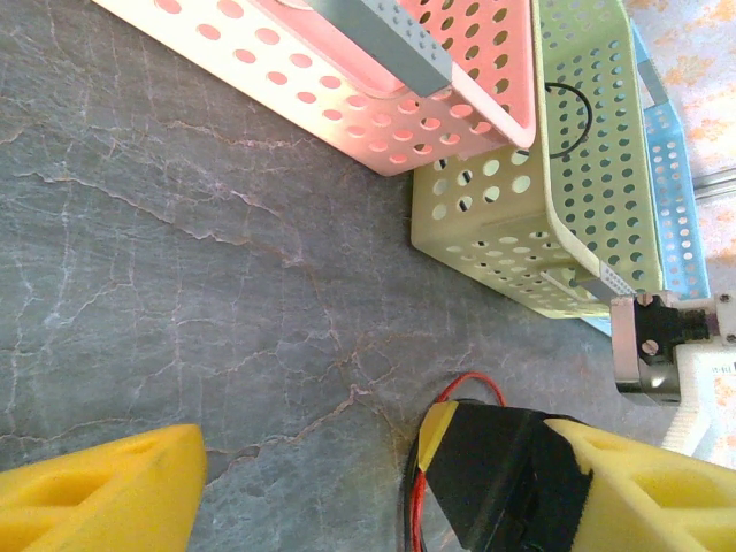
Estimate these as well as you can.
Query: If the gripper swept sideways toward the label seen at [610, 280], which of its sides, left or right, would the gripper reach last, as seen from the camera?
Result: Right
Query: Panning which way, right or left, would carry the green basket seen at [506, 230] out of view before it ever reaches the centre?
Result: Left
